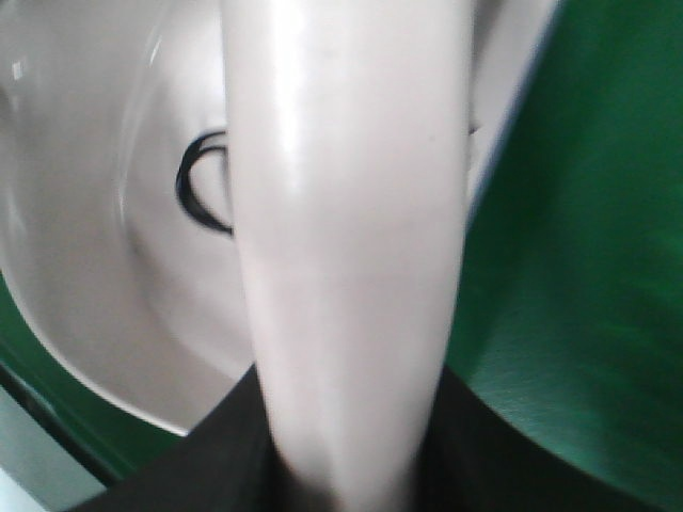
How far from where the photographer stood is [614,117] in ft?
0.672

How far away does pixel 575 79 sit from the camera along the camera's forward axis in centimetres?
20.4

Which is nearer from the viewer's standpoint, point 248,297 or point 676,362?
point 248,297

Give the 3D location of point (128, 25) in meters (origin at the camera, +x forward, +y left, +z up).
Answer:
(0.214, 0.085, 0.086)

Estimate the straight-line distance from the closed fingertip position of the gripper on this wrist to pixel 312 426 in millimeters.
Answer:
41

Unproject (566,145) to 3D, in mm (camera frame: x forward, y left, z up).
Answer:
(210, -89, 36)

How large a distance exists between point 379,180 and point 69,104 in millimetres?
188

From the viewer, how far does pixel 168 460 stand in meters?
0.069

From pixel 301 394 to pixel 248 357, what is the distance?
164 mm

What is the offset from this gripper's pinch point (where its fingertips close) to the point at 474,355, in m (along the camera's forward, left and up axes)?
(0.112, -0.059, -0.022)

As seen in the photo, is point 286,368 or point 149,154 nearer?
point 286,368

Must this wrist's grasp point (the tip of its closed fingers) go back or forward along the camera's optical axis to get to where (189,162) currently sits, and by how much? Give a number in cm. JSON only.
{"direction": "forward", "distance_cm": 9.7}

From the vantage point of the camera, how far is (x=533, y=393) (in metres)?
0.230

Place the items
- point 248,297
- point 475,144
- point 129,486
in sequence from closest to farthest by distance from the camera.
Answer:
point 129,486, point 248,297, point 475,144

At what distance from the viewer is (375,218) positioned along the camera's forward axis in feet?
0.245

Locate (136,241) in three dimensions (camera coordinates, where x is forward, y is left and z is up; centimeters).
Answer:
(24.1, 9.3, -0.2)

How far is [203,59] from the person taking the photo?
0.216m

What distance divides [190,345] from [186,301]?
0.064 ft

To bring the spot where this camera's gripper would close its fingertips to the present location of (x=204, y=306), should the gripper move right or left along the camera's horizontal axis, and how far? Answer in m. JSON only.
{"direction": "left", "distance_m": 0.060}

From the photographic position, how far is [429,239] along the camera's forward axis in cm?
7.8

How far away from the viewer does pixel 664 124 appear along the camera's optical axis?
0.205 meters

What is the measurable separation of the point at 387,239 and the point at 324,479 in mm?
38

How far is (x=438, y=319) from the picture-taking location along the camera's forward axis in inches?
3.24

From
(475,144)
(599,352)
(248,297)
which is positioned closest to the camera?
(248,297)

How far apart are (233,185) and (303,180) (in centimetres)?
1.4

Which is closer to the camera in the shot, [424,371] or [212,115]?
[424,371]

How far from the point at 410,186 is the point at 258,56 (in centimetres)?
2.8
